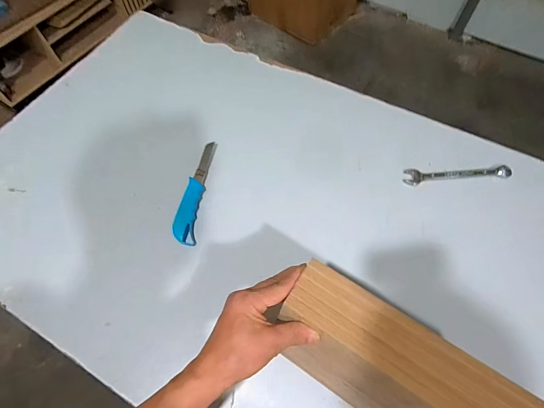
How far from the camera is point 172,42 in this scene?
2.653 feet

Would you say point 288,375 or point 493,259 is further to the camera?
point 493,259

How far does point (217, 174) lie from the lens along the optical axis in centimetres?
63.7

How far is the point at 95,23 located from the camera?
2.014 meters

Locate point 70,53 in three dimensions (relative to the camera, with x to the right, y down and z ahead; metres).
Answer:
(-1.224, -0.911, 1.970)

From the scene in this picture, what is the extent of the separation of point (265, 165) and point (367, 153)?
202 millimetres

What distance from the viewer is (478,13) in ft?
7.385

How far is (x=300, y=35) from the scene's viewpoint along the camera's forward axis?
2178 millimetres

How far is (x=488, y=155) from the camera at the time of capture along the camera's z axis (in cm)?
62.1

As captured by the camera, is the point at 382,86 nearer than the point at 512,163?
No

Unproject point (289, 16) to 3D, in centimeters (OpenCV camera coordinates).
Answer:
(11.8, -123.2, 213.8)

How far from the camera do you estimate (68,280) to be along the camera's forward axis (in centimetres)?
53.4

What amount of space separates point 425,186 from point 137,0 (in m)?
2.315

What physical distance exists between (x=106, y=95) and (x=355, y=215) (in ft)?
1.979

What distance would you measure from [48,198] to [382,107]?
67.2 cm

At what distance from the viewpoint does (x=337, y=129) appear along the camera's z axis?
66.7cm

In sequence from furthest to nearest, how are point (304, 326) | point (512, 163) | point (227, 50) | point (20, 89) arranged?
point (20, 89), point (227, 50), point (512, 163), point (304, 326)

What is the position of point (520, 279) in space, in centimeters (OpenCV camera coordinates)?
(40.7, 12.4, 53.2)

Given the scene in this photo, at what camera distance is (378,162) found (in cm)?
62.5

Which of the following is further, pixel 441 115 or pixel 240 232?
pixel 441 115

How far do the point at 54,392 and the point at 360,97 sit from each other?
5.121 feet

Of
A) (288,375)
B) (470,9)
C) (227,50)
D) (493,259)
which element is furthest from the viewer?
(470,9)

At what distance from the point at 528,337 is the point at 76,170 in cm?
83.0
